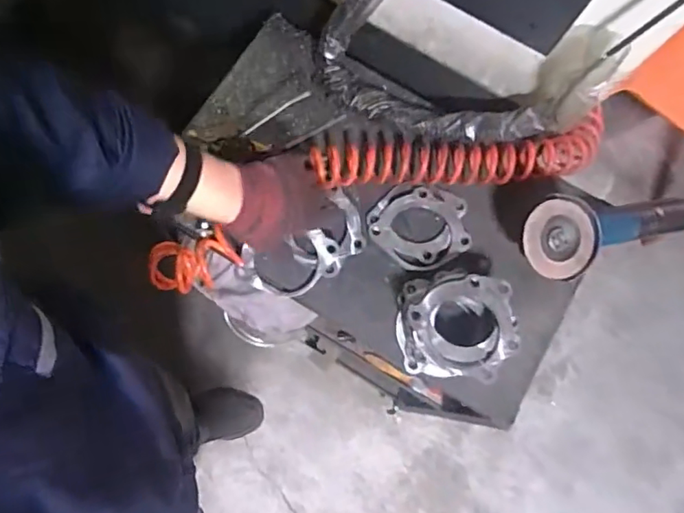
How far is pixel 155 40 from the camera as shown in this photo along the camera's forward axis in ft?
3.510

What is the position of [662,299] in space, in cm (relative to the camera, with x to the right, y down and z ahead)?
(87.3, 11.8, 152.3)

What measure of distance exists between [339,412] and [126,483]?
107.2 cm

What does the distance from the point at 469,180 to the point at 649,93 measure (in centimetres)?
66.7

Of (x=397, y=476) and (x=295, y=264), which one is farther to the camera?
(x=397, y=476)

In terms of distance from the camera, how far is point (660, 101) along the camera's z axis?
117.5 centimetres

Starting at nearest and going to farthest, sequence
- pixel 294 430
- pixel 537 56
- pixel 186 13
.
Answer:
pixel 537 56
pixel 186 13
pixel 294 430

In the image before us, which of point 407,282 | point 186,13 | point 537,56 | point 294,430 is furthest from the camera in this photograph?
point 294,430

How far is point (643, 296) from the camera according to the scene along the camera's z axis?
4.999ft

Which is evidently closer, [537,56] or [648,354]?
[537,56]

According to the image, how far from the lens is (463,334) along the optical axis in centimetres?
74.3

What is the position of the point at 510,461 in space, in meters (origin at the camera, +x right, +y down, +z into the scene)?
(0.420, 0.513, 1.378)

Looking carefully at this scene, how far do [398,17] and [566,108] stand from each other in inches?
10.14

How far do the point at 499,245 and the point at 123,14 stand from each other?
84.0 cm

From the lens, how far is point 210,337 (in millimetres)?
1275

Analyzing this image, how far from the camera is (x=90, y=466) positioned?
0.296 metres

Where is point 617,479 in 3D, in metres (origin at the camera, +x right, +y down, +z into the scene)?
(0.683, 0.553, 1.382)

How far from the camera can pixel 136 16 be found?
1.044 metres

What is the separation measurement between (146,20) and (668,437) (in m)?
1.556

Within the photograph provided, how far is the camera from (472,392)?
0.743 m

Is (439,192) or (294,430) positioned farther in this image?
(294,430)

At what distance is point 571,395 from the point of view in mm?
1433

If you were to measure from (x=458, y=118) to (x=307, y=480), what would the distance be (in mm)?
972
